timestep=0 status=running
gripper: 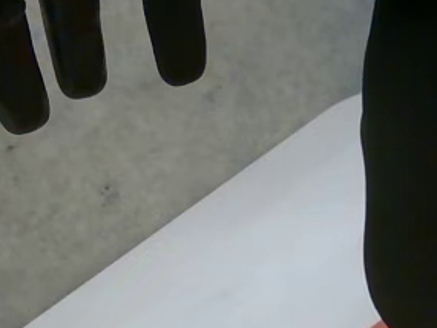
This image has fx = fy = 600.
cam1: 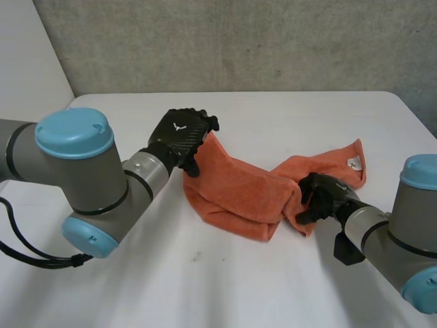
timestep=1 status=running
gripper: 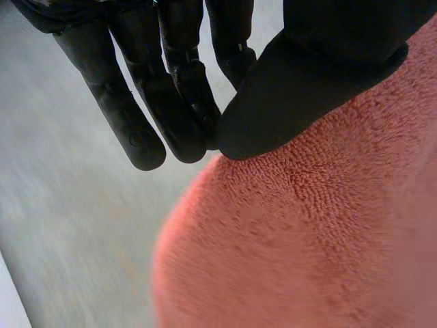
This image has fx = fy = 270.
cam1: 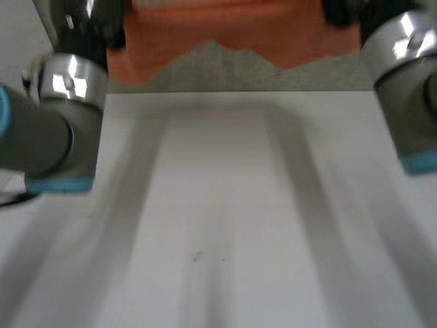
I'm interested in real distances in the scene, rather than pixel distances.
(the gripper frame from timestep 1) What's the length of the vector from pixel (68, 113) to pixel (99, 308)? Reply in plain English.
Just about 0.552 m.
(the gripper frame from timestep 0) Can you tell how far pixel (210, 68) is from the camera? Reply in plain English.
Looks like 0.815 m.
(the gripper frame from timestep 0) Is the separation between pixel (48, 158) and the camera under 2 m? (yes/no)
yes
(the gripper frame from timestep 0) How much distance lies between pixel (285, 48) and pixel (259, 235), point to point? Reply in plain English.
~0.424 m
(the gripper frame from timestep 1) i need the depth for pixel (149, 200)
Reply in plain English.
Looks like 0.649 m.
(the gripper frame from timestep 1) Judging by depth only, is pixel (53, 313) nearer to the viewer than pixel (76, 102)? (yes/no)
yes
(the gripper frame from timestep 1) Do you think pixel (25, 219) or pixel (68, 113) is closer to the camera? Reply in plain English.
The closer one is pixel (25, 219).
